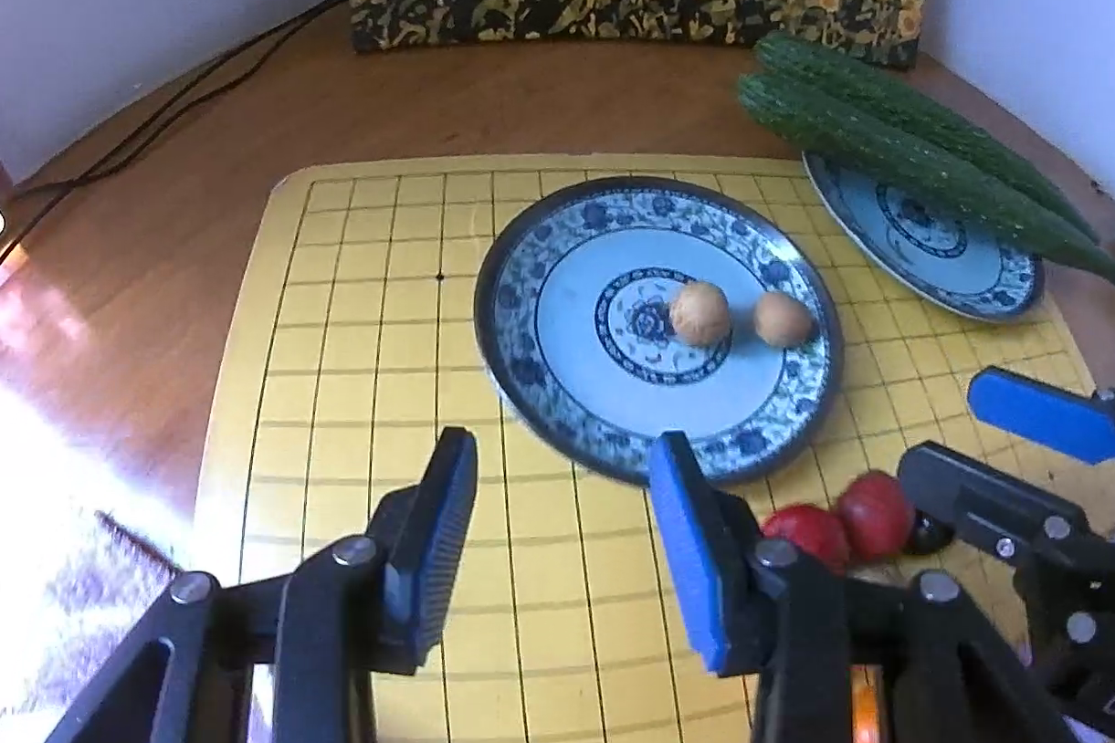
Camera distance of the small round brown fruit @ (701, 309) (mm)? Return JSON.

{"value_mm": 199}

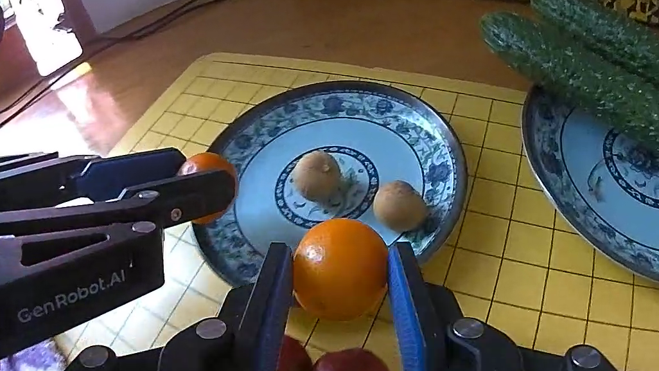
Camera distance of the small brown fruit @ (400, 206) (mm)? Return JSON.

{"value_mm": 173}

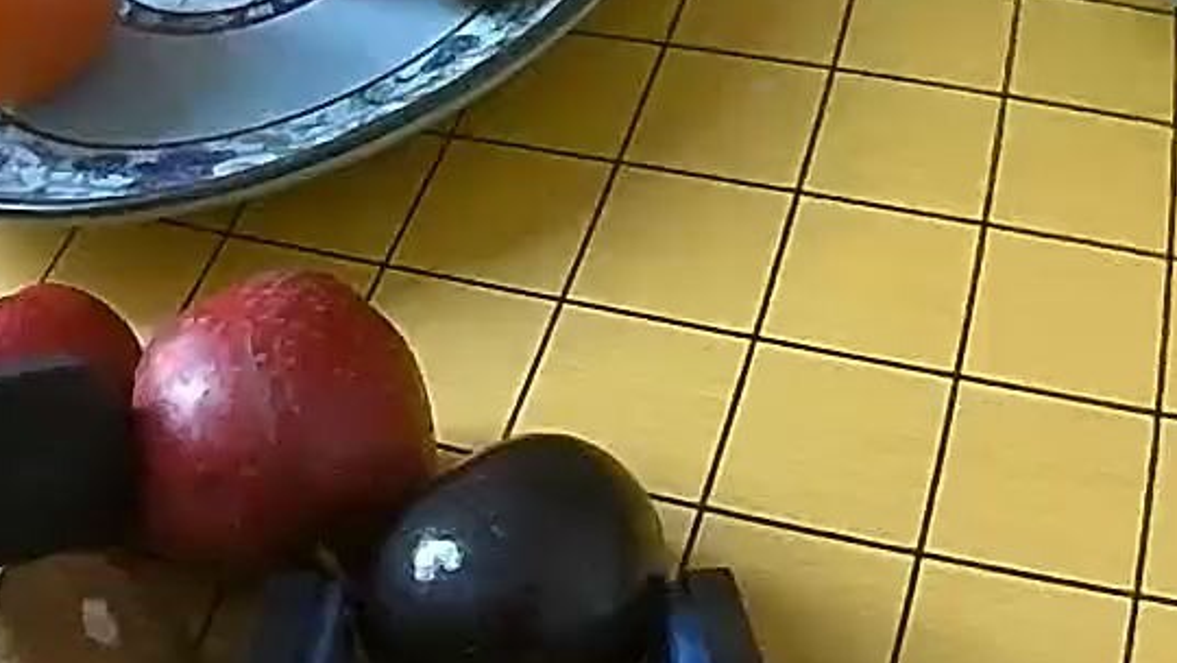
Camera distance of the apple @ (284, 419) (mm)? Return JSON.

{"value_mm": 121}

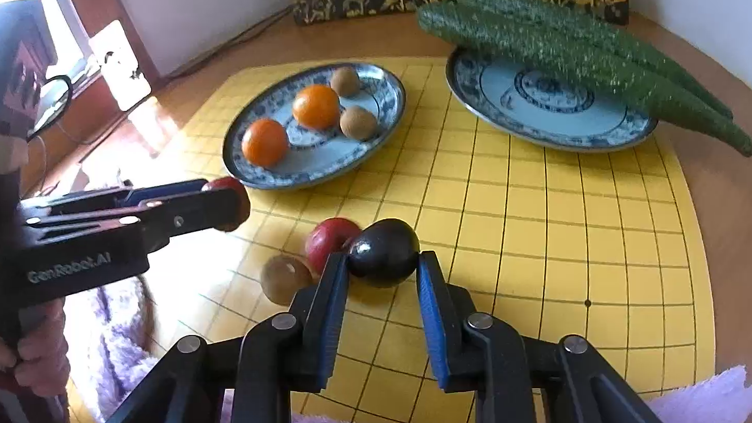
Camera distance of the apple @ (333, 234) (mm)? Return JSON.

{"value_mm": 143}

